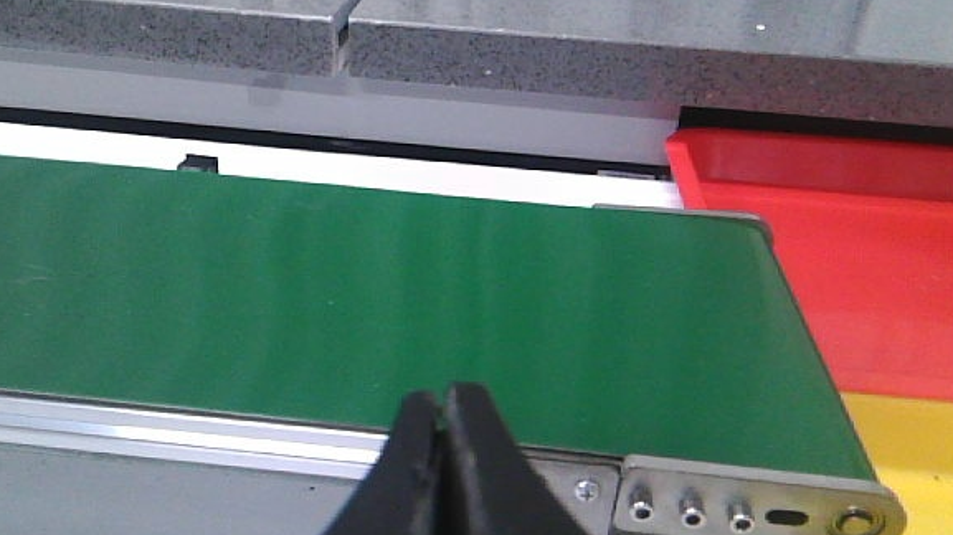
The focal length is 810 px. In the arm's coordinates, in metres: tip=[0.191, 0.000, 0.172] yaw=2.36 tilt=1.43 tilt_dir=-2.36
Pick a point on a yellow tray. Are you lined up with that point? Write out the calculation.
Yellow tray: at (922, 448)
Where the gripper would land if lowered straight down: below the image
Error right in the image ≈ 0.194 m
Error up in the image ≈ 0.158 m
Image right, in the arm's axes = (cos(yaw), sin(yaw)) = (cos(2.36), sin(2.36)) = (-0.710, 0.704)
Image up, in the arm's axes = (-sin(yaw), cos(yaw)) = (-0.704, -0.710)
Move = error right × image right + error up × image up = 0.194 × (-0.710, 0.704) + 0.158 × (-0.704, -0.710) = (-0.249, 0.024) m
New position = tip + move = (0.191, 0.000) + (-0.249, 0.024) = (-0.058, 0.024) m
Distance to move = √((-0.249)² + 0.024²) = 0.250 m
Lined up (within 0.02 m)? 0.250 ≥ 0.02, so no
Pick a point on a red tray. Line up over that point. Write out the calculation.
Red tray: at (856, 248)
Where the gripper would land if lowered straight down: below the image
Error right in the image ≈ 0.244 m
Error up in the image ≈ 0.329 m
Image right, in the arm's axes = (cos(yaw), sin(yaw)) = (cos(2.36), sin(2.36)) = (-0.710, 0.704)
Image up, in the arm's axes = (-sin(yaw), cos(yaw)) = (-0.704, -0.710)
Move = error right × image right + error up × image up = 0.244 × (-0.710, 0.704) + 0.329 × (-0.704, -0.710) = (-0.405, -0.062) m
New position = tip + move = (0.191, 0.000) + (-0.405, -0.062) = (-0.214, -0.062) m
Distance to move = √((-0.405)² + (-0.062)²) = 0.410 m
Lined up before the move (within 0.02 m)? 0.410 ≥ 0.02, so no
